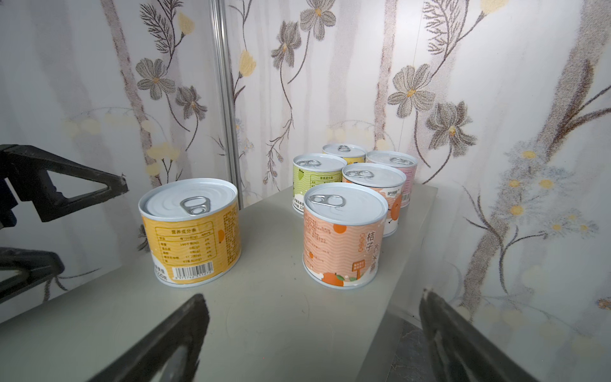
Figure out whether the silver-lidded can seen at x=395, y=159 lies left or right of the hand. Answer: Right, no doubt.
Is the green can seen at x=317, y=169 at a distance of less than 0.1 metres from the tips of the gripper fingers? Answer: no
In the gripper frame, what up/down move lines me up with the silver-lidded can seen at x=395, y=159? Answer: You'd move 0.028 metres down.
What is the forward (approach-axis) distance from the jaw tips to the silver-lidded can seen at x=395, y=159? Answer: Still 0.239 metres.
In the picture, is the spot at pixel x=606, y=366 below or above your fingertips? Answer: In the picture, the spot at pixel x=606, y=366 is below the fingertips.
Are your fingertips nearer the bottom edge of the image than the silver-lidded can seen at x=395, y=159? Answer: Yes.
